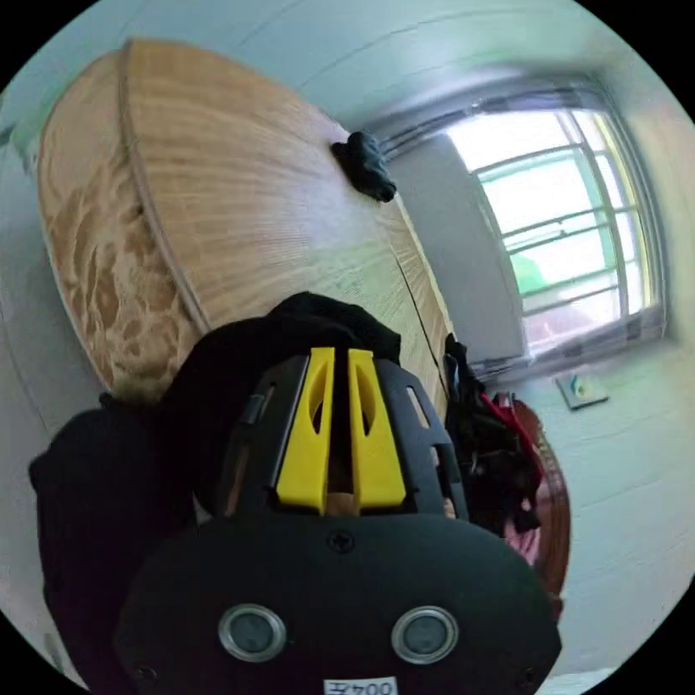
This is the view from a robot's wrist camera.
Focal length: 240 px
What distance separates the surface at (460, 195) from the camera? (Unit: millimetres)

2157 millimetres.

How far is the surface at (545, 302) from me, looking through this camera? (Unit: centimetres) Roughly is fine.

222 centimetres.

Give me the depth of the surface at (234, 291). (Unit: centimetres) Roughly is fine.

30 centimetres.

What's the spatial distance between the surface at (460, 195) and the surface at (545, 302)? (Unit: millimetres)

1553 millimetres.

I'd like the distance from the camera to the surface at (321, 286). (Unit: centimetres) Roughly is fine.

47 centimetres.

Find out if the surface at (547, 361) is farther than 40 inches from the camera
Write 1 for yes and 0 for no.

1

